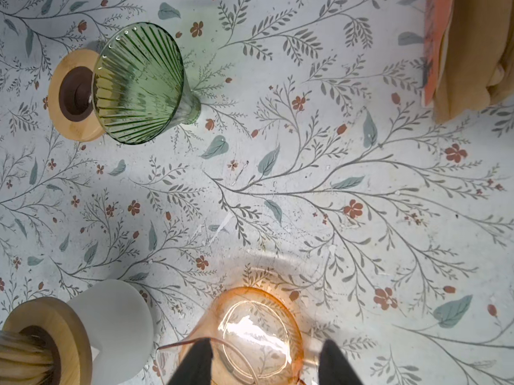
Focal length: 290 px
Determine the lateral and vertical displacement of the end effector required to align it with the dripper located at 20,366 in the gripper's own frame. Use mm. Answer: Move 172 millimeters left and 109 millimeters down.
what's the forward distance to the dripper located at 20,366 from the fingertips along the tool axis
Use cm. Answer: Looks like 7.1 centimeters.
